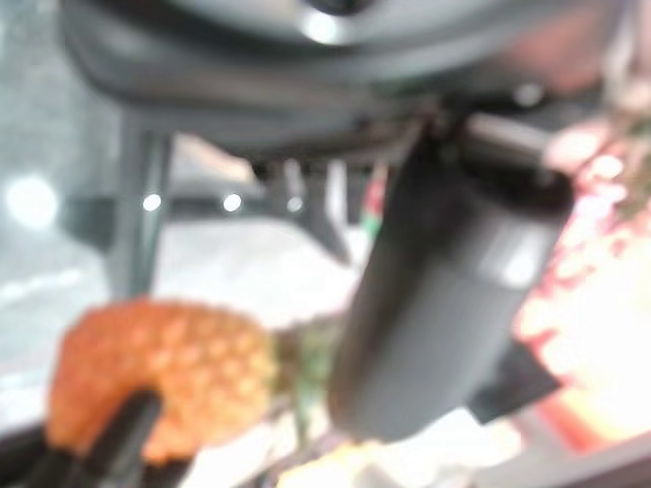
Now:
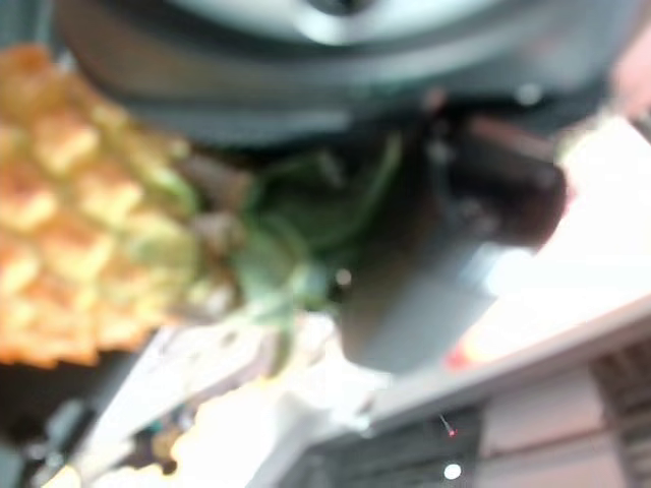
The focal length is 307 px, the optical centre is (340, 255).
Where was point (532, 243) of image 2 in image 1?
on the gripper
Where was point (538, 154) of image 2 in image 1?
on the gripper
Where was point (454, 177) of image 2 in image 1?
on the gripper
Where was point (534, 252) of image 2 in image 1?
on the gripper
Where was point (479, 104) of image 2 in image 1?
on the gripper
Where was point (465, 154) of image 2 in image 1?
on the gripper
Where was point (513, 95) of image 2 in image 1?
on the gripper
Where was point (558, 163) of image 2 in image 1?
on the gripper
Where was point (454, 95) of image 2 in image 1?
on the gripper
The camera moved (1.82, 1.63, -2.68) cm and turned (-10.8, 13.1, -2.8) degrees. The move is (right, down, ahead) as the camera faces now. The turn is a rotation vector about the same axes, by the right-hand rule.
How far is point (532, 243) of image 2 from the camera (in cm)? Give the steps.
Match in image 1: it moves with the camera, so can't triangulate
Estimated depth: about 4.3 cm
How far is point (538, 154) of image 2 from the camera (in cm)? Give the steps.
Match in image 1: it moves with the camera, so can't triangulate
Estimated depth: about 4.2 cm
